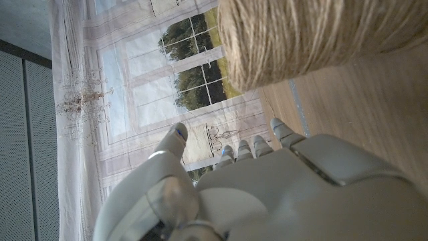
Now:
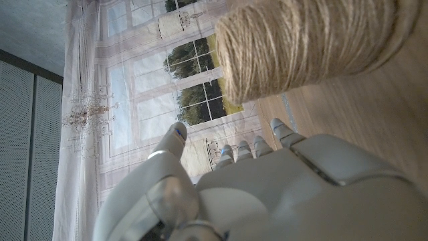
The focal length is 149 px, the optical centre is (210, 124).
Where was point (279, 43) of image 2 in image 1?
[303, 12]
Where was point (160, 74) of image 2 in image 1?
[155, 56]
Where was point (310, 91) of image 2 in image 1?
[323, 73]
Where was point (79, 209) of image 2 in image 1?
[83, 196]
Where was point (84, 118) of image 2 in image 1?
[79, 105]
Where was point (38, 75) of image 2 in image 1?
[26, 60]
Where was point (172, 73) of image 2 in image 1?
[168, 55]
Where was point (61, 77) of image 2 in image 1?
[50, 61]
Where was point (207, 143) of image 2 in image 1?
[207, 128]
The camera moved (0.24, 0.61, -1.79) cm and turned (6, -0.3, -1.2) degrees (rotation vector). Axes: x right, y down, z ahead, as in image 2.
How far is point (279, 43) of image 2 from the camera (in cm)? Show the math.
Match in image 1: (303, 12)
Lens distortion: small, but non-square pixels can throw off triangulation
Estimated depth ≈ 9.5 cm
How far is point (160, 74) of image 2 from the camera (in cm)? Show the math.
Match in image 1: (155, 56)
Lens distortion: small, but non-square pixels can throw off triangulation
Estimated depth ≈ 63.6 cm
